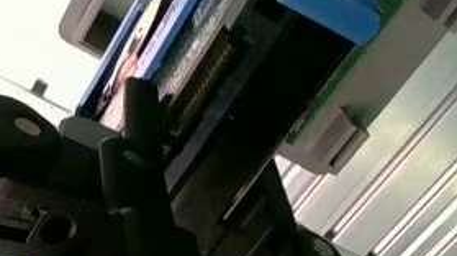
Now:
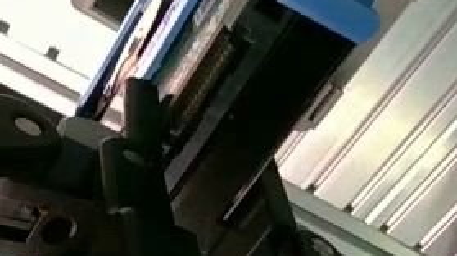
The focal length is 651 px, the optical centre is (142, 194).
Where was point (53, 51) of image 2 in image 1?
[40, 85]
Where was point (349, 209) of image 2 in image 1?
out of view
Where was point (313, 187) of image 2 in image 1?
[332, 233]
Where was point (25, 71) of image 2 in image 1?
hidden
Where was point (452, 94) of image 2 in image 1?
out of view
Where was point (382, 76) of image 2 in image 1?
[412, 113]
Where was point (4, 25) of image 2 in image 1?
out of view
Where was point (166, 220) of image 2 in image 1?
on the gripper
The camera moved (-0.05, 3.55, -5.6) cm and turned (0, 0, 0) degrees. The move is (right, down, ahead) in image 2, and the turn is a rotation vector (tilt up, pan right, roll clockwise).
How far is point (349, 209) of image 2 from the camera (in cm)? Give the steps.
In image 1: out of view, so can't triangulate
Estimated depth: about 55.3 cm
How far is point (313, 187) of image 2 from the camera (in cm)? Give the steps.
In image 1: (332, 233)
Lens distortion: small
Corrected for the turn = (332, 233) rotated by (0, 0, 0) degrees = (332, 233)
Disparity in y = 233 - 187 = 46 px
Pixels from centre = 233 - 194 = 39 px
Depth = (focal length * move down - pixels from centre * move ahead) / disparity = (651 * 3.55 - 39 * (-5.6)) / 46 = (2311.05 - (-218.4)) / 46 = 2529.45 / 46 = 55.0 cm
